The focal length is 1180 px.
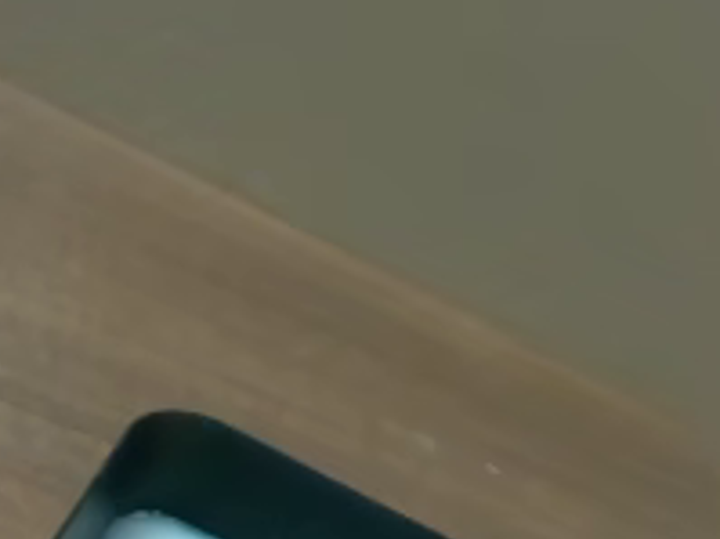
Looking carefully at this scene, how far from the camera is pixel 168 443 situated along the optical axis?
13.80 inches

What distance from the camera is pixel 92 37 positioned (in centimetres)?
59.1

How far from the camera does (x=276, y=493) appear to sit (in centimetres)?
35.4

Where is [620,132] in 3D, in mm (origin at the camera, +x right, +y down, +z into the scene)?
(131, -67, 589)

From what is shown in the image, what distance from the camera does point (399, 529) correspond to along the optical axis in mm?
355

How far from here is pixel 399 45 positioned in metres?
0.581

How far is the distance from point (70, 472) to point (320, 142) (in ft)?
0.893

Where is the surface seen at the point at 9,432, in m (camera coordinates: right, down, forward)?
(-0.109, 0.052, 0.376)

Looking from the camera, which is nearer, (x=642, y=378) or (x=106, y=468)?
(x=106, y=468)

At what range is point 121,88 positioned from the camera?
1.968ft

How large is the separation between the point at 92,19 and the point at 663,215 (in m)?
0.296

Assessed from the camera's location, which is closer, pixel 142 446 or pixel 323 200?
pixel 142 446

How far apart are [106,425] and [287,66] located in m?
0.246

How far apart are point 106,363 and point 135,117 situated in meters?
0.204

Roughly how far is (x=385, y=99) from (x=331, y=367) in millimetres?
153

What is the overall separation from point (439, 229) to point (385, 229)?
28mm

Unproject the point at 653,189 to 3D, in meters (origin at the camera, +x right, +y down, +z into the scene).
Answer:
(0.150, -0.040, 0.600)

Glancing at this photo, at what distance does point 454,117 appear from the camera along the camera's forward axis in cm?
59.3

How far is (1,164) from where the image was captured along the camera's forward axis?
0.525 metres

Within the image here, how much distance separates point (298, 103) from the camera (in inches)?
23.48
